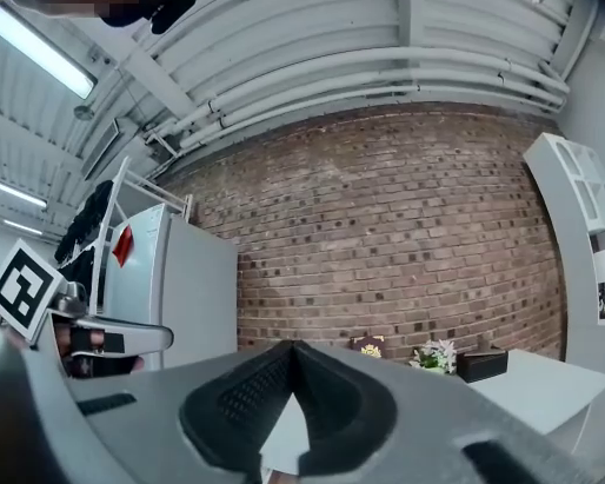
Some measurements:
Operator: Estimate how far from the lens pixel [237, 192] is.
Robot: 1.28 metres
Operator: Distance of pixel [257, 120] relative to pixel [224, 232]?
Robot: 0.90 metres
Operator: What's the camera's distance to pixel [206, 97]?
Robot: 1.26 metres
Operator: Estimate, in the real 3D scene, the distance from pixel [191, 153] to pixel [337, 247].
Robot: 1.87 metres
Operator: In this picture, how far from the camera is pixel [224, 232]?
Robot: 1.21 metres
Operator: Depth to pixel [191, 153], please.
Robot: 1.66 metres
